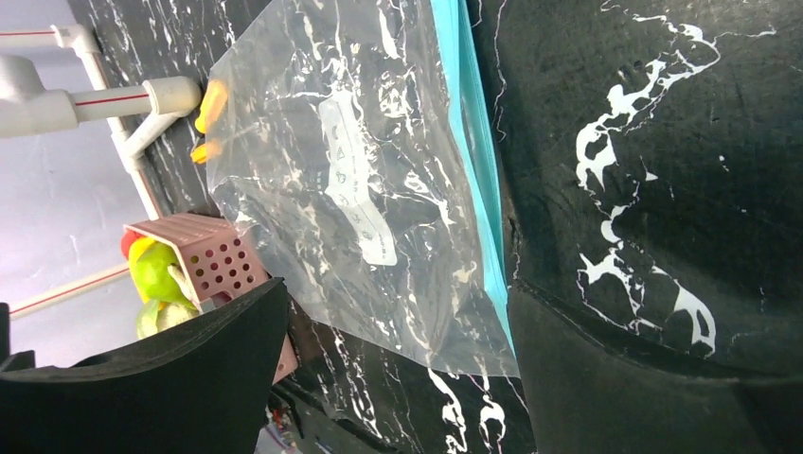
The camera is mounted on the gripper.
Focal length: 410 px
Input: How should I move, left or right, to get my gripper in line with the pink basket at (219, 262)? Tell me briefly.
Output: Hmm, left.
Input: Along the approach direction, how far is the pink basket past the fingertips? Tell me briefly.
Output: The pink basket: 170 mm.
